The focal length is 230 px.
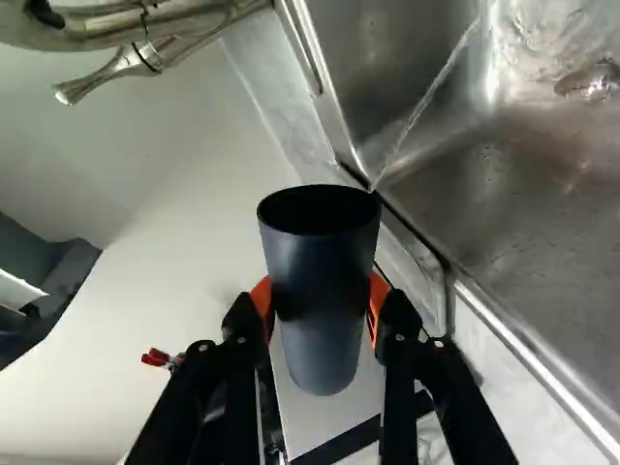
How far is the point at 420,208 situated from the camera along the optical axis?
290 millimetres

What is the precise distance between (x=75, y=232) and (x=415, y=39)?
65.9cm

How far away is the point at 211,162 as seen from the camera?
17.41 inches

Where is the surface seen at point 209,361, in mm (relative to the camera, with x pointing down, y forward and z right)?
(60, 116, -55)

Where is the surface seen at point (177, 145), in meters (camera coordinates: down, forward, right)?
(-0.171, 0.412, -0.252)

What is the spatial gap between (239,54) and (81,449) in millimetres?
1603

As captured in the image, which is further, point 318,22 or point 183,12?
point 318,22

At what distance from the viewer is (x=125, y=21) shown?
0.617 feet

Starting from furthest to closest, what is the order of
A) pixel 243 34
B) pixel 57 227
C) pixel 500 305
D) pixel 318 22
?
pixel 57 227, pixel 243 34, pixel 318 22, pixel 500 305

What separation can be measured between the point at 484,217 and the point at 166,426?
300mm

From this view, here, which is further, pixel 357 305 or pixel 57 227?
pixel 57 227

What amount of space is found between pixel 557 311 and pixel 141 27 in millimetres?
419

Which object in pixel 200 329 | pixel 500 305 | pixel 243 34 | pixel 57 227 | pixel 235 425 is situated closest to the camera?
pixel 235 425

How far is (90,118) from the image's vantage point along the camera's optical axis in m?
0.35

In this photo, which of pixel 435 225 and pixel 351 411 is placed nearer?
pixel 435 225

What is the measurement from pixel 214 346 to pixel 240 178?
410 mm

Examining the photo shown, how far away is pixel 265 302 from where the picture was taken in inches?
5.90

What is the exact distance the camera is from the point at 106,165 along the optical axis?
0.40 meters

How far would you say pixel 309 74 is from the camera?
1.025 feet

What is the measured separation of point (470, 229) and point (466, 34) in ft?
0.78

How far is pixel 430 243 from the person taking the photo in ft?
0.85

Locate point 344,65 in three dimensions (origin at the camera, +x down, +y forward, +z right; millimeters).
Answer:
(-214, 280, 31)

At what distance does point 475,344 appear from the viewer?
29.6 cm
